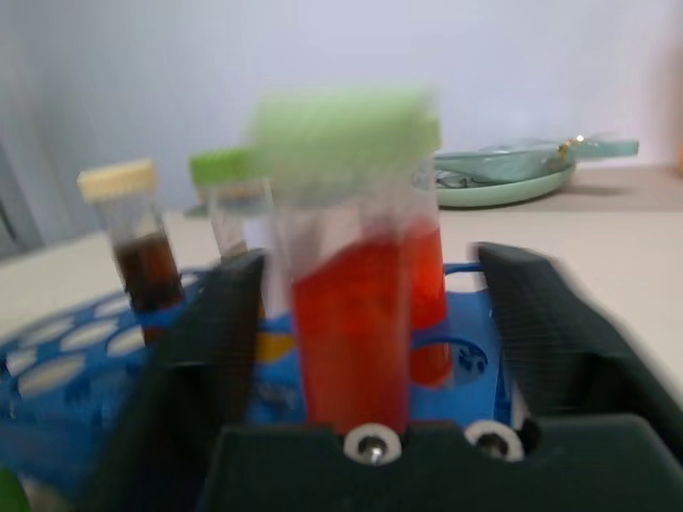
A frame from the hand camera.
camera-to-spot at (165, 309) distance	0.208 metres
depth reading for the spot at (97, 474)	0.055 metres
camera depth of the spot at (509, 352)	0.082 metres
